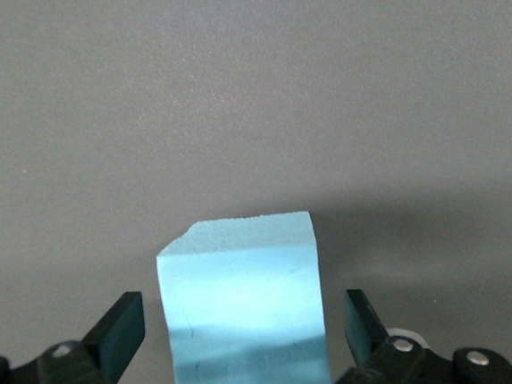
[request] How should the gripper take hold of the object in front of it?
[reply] Gently, by its two opposite sides.
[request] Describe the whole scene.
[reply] A light blue block with a chipped-looking top corner sits on a plain grey surface. Two dark gripper fingers are at the bottom of the view, one on each side of the block. A soft shadow falls to the right of the block.
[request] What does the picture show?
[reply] It shows a pale blue block between the two dark fingers of a gripper, against a plain grey surface.
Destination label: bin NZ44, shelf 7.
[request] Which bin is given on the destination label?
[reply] Bin NZ44
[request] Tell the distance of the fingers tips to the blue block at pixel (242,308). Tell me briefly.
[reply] Something like 48 millimeters.
